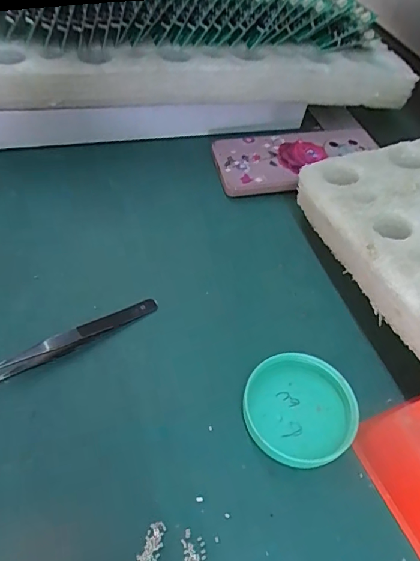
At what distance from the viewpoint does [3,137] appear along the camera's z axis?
37.6 cm

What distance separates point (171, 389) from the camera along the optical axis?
273mm

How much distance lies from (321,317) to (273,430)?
0.095 m

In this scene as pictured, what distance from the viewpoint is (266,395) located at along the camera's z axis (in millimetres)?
269

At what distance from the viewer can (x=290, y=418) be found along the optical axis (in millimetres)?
264

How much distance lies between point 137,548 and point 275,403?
0.350ft

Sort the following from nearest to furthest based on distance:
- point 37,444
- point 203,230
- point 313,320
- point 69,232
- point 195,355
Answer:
point 37,444, point 195,355, point 313,320, point 203,230, point 69,232

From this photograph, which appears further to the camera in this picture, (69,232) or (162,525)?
(69,232)

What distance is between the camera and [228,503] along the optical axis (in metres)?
0.233

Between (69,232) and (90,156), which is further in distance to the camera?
(90,156)

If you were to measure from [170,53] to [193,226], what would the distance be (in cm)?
17.7

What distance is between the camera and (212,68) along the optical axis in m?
0.381

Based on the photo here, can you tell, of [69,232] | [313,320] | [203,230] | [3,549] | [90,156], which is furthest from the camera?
[90,156]

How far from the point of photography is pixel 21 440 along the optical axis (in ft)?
0.817

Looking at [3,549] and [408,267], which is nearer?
[3,549]

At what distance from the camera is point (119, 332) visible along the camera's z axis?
29.3cm

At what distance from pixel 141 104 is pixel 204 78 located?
0.058m

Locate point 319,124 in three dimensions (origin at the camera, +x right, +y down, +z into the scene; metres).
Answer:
(0.115, -0.164, 0.469)

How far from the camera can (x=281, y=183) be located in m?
0.390

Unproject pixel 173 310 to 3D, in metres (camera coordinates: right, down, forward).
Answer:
(-0.025, 0.021, 0.304)

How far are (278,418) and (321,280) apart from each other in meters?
0.118

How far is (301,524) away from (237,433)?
5.5 centimetres

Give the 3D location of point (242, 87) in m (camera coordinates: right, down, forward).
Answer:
(0.029, -0.173, 0.399)
